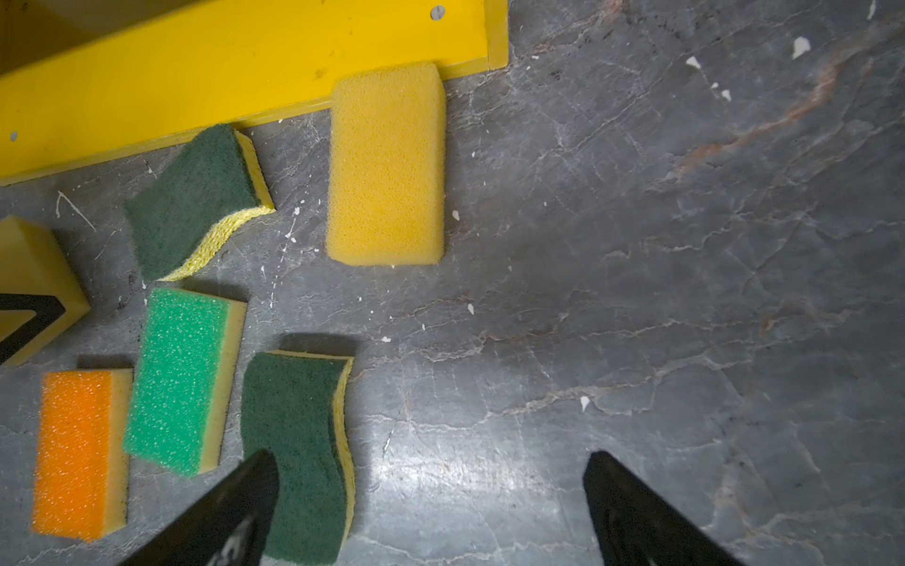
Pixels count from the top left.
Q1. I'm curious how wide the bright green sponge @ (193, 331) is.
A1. 7.2cm

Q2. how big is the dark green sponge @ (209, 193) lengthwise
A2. 11.6cm

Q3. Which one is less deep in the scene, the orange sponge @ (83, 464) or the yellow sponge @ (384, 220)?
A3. The yellow sponge

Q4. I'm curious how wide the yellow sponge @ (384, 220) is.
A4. 7.1cm

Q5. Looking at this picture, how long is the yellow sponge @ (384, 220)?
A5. 11.4cm

